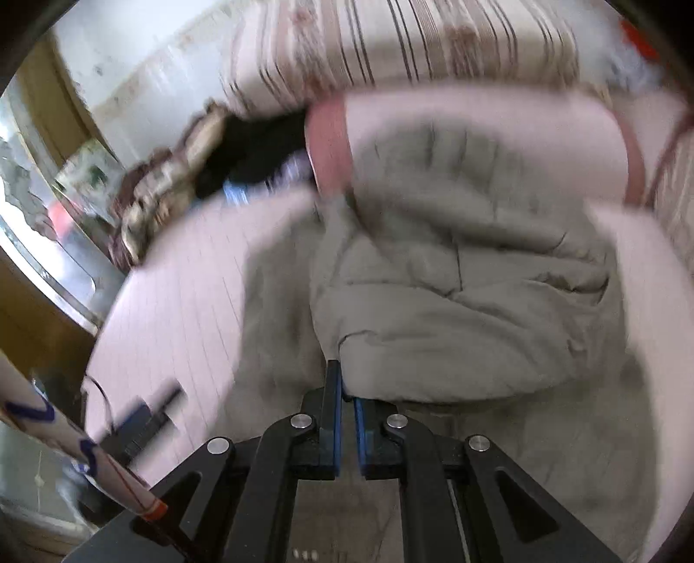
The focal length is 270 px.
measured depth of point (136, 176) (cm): 67.4
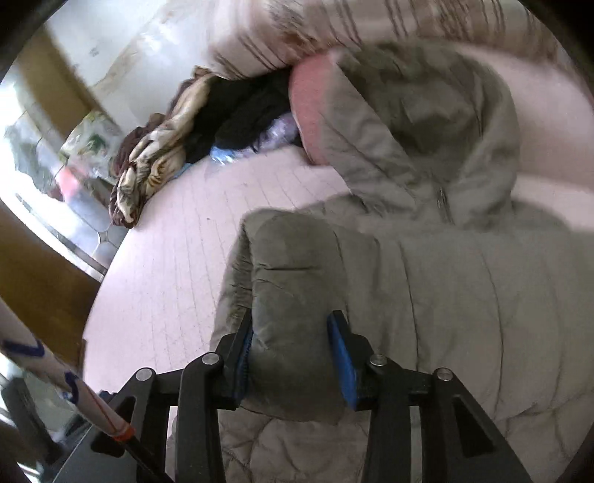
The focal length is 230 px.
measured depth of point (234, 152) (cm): 49.4
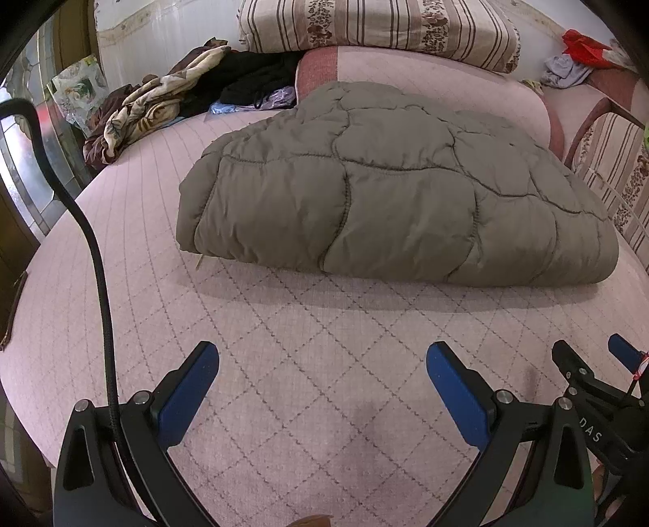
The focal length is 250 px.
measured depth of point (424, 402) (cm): 14.4
